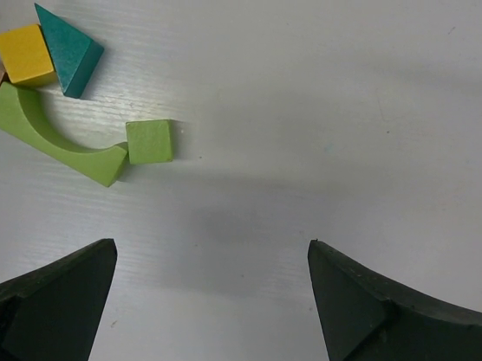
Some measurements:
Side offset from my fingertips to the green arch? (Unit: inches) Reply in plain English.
Estimate: 3.6 inches to the left.

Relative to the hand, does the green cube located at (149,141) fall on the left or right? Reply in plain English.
That's left.

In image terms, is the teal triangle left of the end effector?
Yes

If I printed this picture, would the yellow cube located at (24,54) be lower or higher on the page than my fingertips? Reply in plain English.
The yellow cube located at (24,54) is higher in the picture.

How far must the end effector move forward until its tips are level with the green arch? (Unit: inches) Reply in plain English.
About 2.6 inches along the axis.

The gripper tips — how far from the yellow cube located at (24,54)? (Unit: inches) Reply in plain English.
The fingertips are 5.6 inches from the yellow cube located at (24,54).

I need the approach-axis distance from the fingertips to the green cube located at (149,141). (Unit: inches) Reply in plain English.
Around 2.8 inches to go.

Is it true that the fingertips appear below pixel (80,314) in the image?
No.

